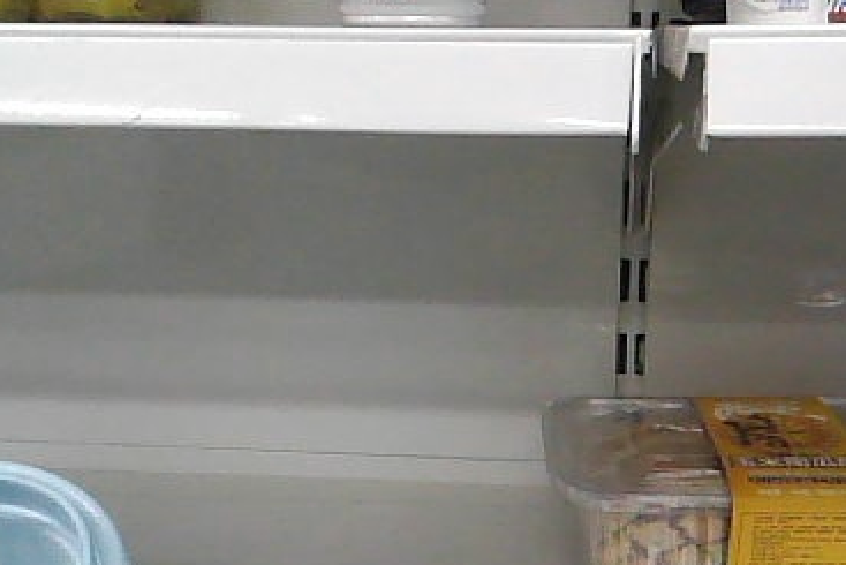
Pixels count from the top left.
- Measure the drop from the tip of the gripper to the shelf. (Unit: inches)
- The tips are 9.3 inches up.
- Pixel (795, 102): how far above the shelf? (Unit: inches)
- It's 10.9 inches up.
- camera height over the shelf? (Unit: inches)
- The camera is at 11.9 inches.
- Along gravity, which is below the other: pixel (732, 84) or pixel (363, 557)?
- Pixel (363, 557) is lower.
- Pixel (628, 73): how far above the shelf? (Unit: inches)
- It's 11.2 inches up.
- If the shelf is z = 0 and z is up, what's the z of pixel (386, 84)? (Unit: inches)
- Its height is 11.1 inches.
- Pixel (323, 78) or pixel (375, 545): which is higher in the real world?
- Pixel (323, 78) is higher.
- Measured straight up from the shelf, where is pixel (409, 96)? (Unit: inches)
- Its height is 10.9 inches.
